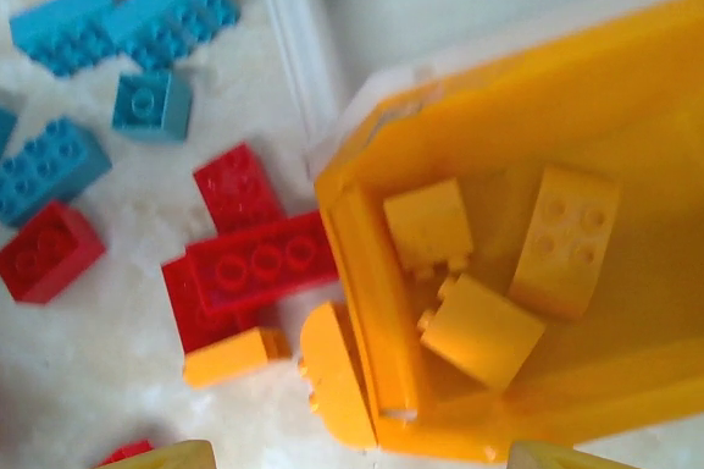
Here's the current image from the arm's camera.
If you numbered the yellow brick near (427, 216) and the yellow lego near (558, 271) from right to left, which would get number 1: the yellow brick near (427, 216) or the yellow lego near (558, 271)?
the yellow lego

If the yellow brick near (427, 216) were pushed toward the right edge of the photo, would it get horizontally farther from the yellow lego near (558, 271)?
no

